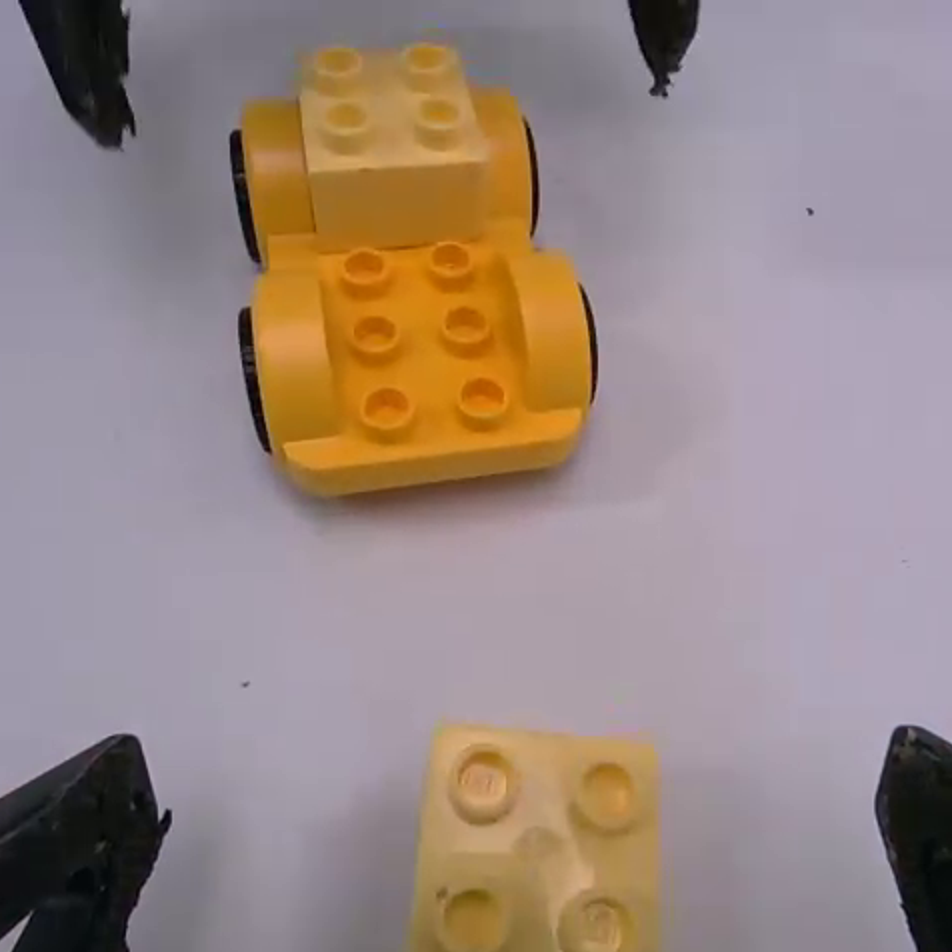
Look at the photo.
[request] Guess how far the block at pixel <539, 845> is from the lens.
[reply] 10 centimetres
